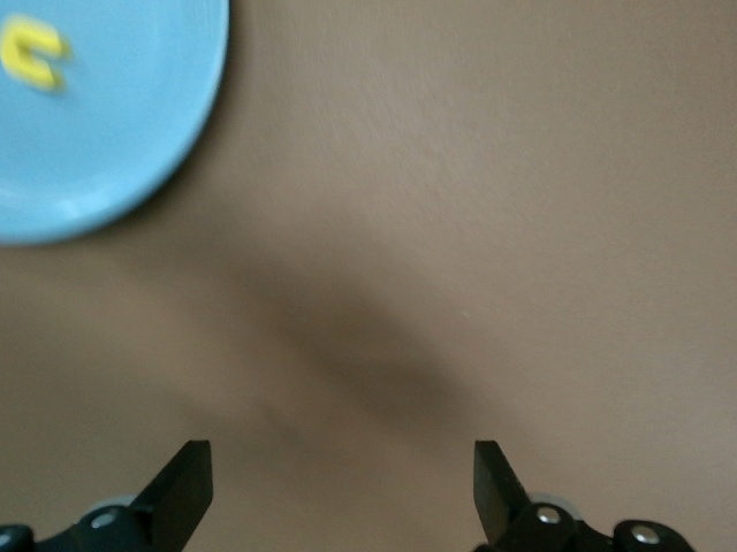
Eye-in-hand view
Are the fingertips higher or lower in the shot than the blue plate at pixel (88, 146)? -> lower
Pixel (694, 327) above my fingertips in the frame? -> yes
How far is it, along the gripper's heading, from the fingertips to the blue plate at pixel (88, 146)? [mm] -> 49 mm
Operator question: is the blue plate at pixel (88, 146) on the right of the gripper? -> no
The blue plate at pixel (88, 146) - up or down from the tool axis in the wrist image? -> up
